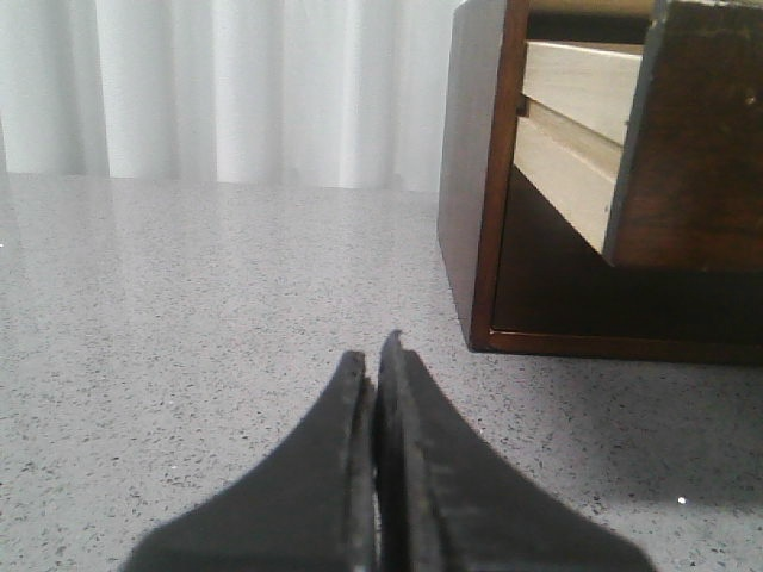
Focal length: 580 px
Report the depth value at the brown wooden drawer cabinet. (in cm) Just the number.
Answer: 19.3
